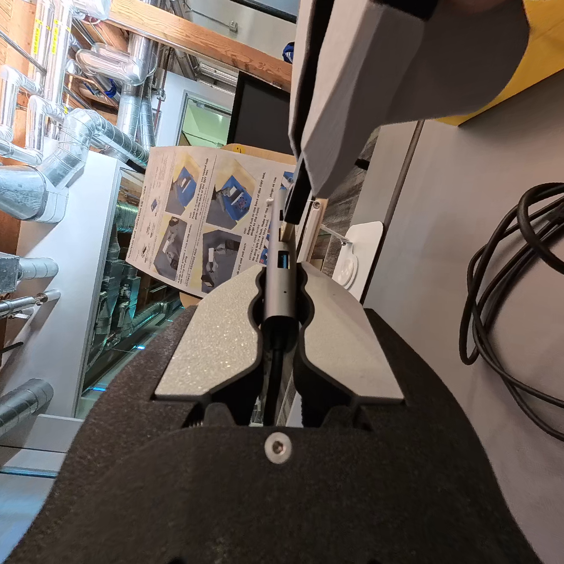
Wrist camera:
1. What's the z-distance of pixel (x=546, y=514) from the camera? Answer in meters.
0.157
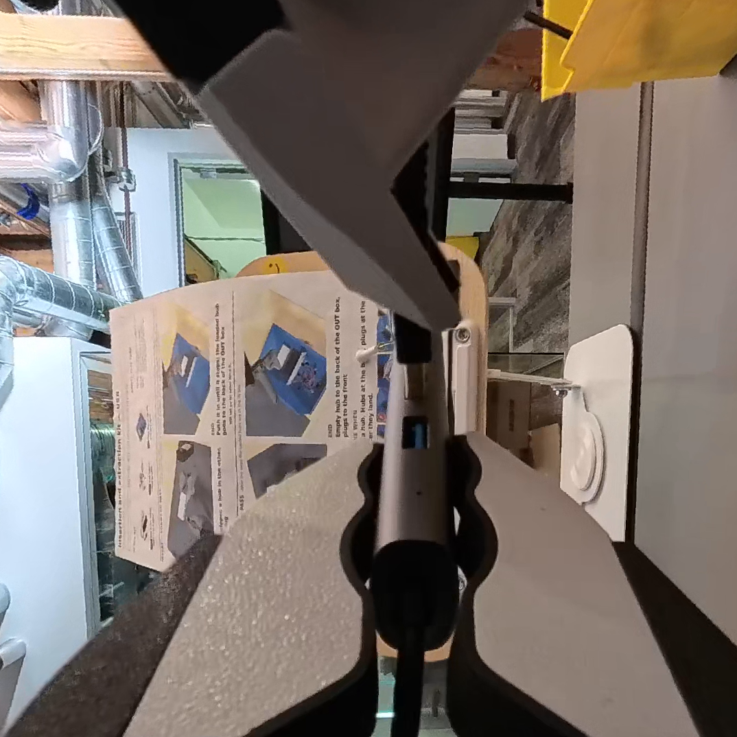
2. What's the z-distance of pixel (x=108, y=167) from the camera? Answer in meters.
4.116
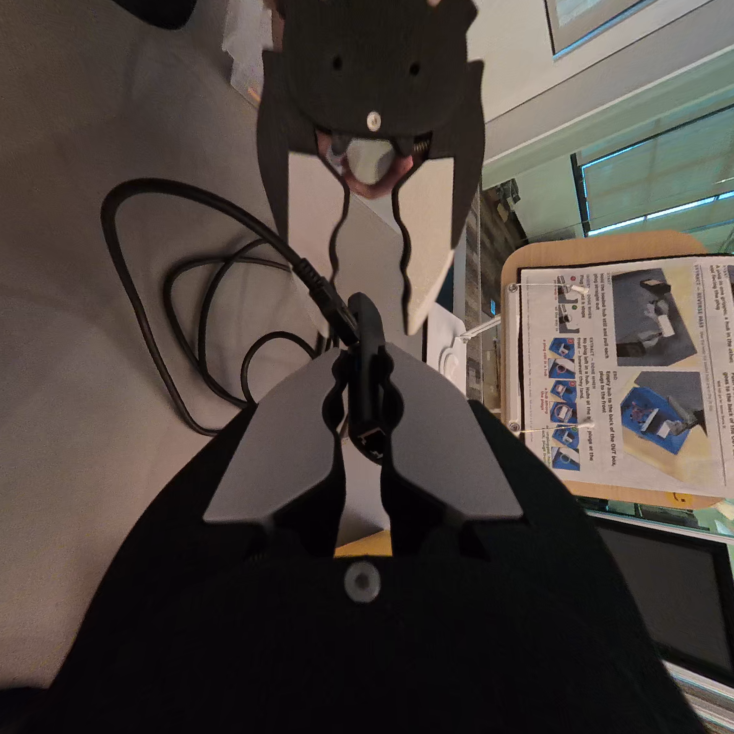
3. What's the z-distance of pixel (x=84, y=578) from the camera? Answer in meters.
0.178
